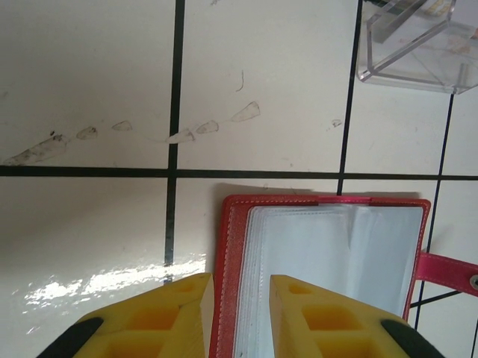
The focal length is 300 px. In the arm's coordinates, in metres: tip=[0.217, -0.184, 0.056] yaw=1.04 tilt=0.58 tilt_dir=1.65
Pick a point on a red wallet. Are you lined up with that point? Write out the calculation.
Red wallet: pixel (328, 246)
Where the gripper would land: (191, 241)
Offset right in the image: about 0.074 m
Offset up in the image: about -0.012 m
Image right, in the arm's axes = (cos(yaw), sin(yaw)) = (cos(1.04), sin(1.04)) = (0.506, 0.862)
Image up, in the arm's axes = (-sin(yaw), cos(yaw)) = (-0.862, 0.506)
Move = offset right * image right + offset up * image up = 0.074 * (0.506, 0.862) + (-0.012) * (-0.862, 0.506) = (0.048, 0.058) m
Goal = tip + move = (0.217, -0.184) + (0.048, 0.058) = (0.265, -0.126) m
Length of the move = sqrt(0.048^2 + 0.058^2) = 0.075 m
Lined up (within 0.02 m)? 0.075 >= 0.02, so no
